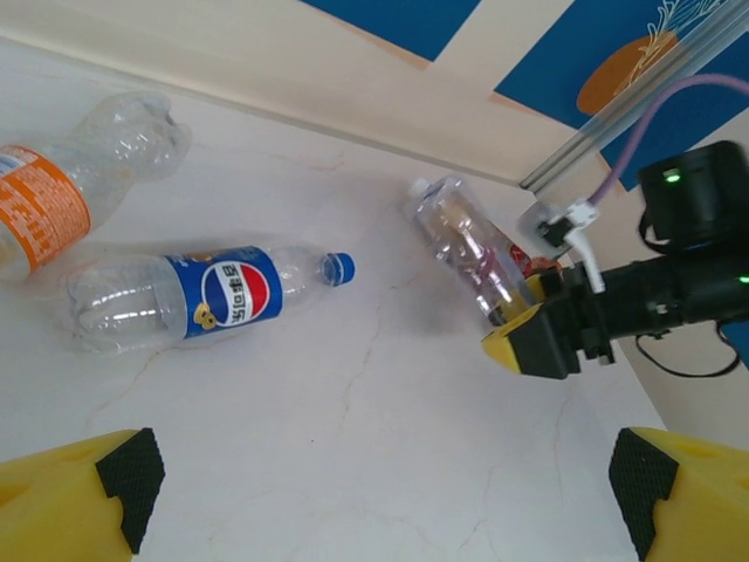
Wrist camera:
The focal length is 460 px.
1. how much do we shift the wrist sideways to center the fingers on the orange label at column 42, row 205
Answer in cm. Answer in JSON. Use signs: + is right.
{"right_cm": -20.1}
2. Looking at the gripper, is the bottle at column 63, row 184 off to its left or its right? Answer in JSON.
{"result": "left"}
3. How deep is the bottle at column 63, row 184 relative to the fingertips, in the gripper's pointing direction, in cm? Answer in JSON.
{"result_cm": 21.1}
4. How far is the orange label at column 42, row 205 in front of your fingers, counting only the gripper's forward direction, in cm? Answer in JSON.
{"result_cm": 19.3}
